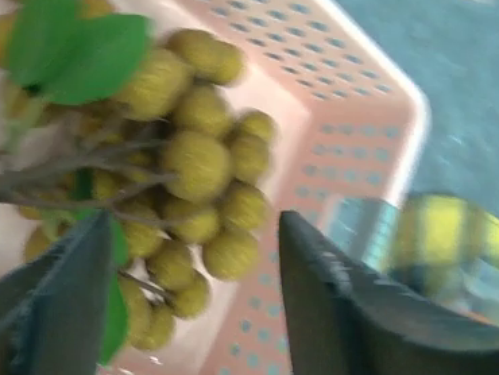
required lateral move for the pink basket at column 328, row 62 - Right.
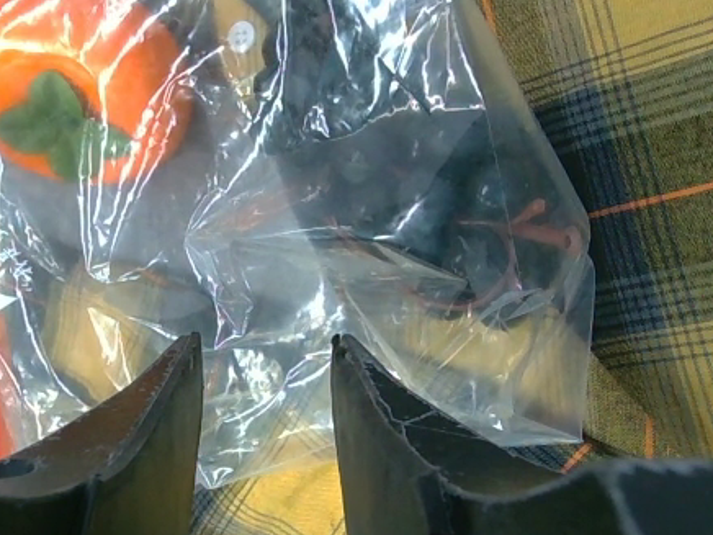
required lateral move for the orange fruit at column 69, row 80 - Left.
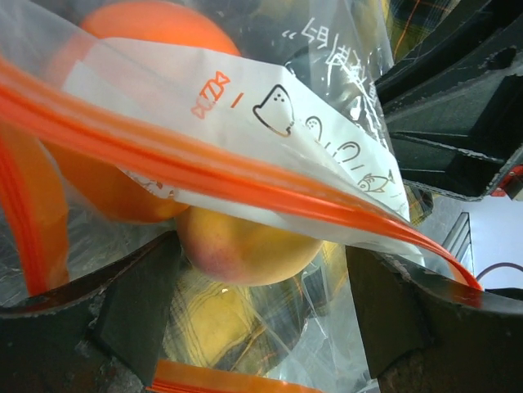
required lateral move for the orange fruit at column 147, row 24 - Left.
